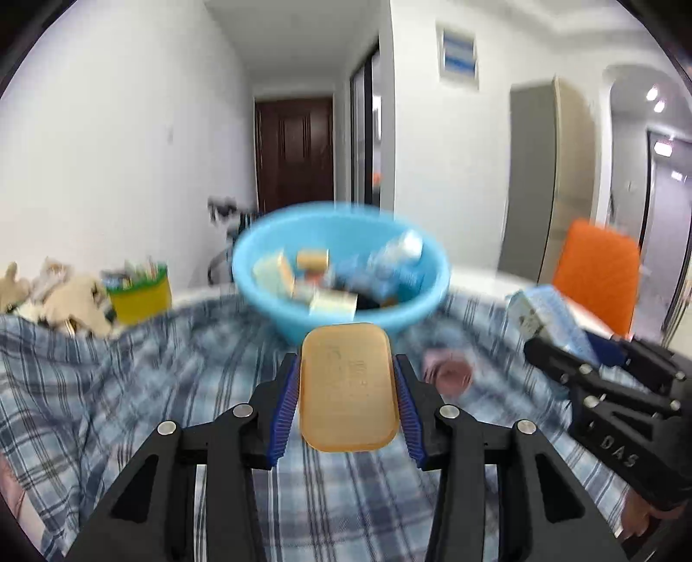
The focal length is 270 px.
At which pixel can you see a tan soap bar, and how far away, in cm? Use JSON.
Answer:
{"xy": [348, 387], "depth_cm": 10.8}

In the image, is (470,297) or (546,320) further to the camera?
(470,297)

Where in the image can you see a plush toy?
[74, 303]

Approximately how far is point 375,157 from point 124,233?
2.263 metres

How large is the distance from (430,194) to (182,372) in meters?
1.682

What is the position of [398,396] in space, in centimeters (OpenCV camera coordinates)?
(2.2, 4.4, 10.4)

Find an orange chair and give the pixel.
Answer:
(599,281)

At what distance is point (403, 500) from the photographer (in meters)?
0.175

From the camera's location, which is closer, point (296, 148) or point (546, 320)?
point (546, 320)

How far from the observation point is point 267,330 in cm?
38.3

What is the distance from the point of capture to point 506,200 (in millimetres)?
1674

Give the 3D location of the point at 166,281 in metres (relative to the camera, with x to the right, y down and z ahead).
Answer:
(-0.367, -0.022, 0.454)

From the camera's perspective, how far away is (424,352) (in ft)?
1.170

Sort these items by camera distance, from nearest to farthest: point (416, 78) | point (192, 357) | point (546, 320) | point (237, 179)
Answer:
point (546, 320) < point (192, 357) < point (416, 78) < point (237, 179)

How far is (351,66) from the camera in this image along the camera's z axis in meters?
2.264

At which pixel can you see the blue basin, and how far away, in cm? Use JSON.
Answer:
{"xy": [277, 316], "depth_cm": 26.3}

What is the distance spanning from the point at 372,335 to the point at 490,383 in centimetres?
26.0

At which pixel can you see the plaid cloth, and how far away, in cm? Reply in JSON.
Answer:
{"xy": [173, 372], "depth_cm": 27.8}

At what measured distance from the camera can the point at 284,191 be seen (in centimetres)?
391.2

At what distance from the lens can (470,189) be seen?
5.271ft

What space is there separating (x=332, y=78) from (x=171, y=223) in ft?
11.709

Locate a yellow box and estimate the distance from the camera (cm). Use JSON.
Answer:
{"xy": [139, 298], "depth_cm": 39.2}

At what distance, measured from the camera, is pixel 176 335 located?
1.192ft
